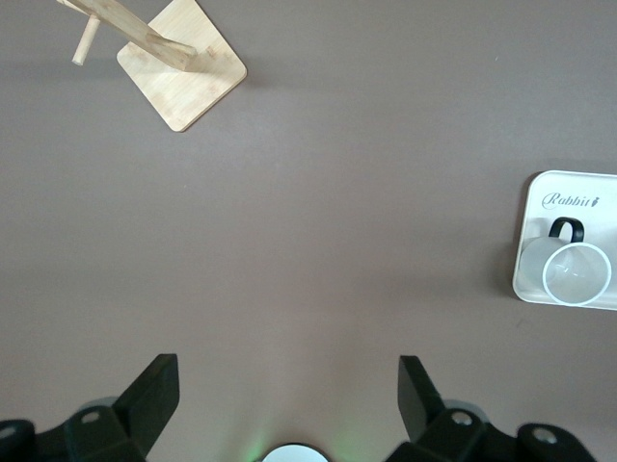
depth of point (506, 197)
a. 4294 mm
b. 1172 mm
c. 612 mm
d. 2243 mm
c
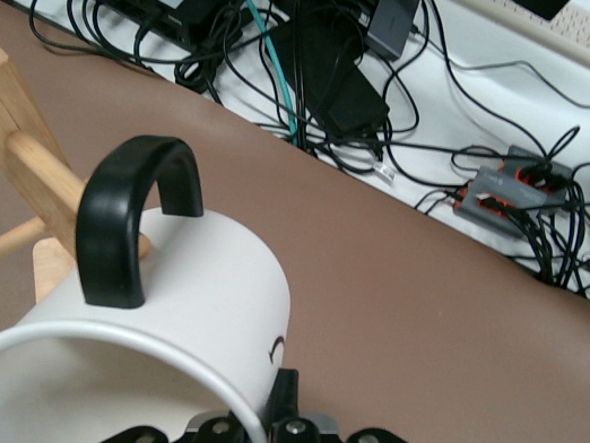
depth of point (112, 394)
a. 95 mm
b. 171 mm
b
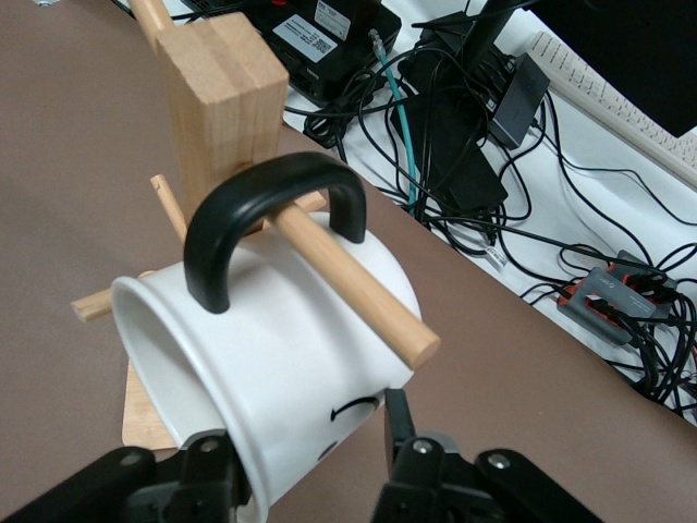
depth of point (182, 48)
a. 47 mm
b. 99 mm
b
